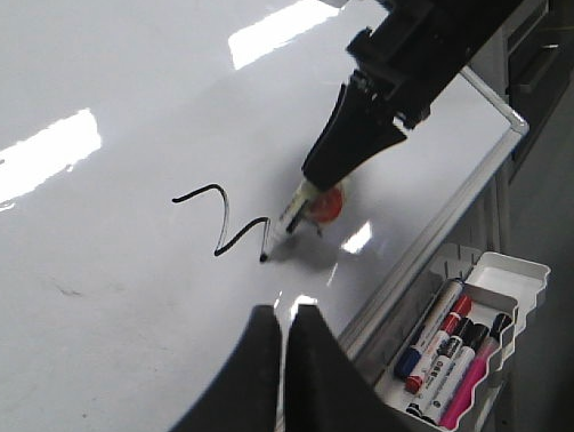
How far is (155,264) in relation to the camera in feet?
1.23

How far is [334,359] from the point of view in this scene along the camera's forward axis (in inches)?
3.55

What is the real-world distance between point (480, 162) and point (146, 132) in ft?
1.19

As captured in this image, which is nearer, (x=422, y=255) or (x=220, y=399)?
(x=220, y=399)

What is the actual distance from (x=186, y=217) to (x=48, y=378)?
0.14 meters

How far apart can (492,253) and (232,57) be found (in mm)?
460

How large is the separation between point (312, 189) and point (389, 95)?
0.278ft

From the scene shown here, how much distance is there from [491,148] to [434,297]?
0.18 meters

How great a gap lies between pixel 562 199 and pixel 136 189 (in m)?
1.71

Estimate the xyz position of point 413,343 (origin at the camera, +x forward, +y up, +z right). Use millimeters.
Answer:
(602, -133, 133)

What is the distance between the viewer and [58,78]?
1.331 ft

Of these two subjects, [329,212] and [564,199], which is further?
[564,199]

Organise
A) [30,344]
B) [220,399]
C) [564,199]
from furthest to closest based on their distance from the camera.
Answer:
1. [564,199]
2. [30,344]
3. [220,399]

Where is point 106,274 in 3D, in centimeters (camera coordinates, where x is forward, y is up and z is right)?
(35.7, -3.7, -11.3)

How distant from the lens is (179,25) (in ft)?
1.61

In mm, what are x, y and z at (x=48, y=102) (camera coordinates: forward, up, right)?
(393, 80, -168)

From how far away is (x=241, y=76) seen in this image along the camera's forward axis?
0.50 metres

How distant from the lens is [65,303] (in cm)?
33.8

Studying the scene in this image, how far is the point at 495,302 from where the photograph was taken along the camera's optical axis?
2.111ft

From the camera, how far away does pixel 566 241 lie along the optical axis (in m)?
1.65

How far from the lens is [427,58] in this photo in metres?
0.35

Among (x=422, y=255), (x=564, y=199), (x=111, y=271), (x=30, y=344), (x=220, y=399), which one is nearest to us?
(x=220, y=399)

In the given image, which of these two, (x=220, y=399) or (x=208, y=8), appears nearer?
(x=220, y=399)
